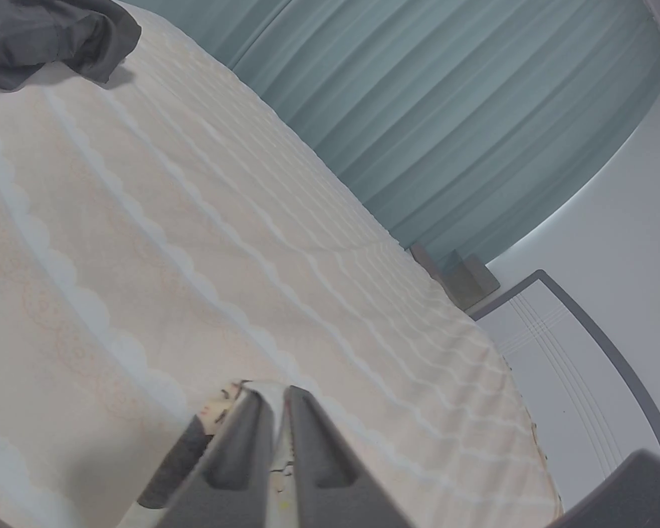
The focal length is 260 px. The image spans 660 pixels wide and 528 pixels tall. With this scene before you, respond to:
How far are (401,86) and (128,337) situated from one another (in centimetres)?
135.8

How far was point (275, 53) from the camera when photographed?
997 mm

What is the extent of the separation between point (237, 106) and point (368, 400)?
2.155ft

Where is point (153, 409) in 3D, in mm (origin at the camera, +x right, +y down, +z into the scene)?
(-82, 73, 98)

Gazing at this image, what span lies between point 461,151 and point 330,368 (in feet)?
4.347

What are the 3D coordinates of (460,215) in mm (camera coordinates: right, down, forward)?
(710, -254, 1344)

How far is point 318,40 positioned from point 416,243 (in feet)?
3.771

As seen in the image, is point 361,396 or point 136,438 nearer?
point 136,438

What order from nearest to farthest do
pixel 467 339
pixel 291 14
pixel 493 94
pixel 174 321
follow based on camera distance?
pixel 174 321 < pixel 467 339 < pixel 291 14 < pixel 493 94

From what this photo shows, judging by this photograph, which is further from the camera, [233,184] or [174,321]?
[233,184]

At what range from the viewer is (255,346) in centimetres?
17.8

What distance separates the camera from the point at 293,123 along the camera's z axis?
1.167 metres

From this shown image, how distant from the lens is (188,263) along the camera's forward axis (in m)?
0.171

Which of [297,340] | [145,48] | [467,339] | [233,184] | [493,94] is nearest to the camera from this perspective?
[297,340]

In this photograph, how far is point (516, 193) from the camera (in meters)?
1.251

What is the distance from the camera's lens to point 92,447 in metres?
0.065

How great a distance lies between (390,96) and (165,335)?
1.320 m

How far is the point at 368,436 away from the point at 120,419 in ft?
0.672

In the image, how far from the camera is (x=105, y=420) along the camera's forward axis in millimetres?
76

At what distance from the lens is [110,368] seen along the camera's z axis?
0.091 metres

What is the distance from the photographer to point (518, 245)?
1.309 m

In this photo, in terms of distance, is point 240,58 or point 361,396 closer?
point 361,396

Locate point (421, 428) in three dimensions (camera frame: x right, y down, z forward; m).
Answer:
(0.122, 0.205, 0.294)
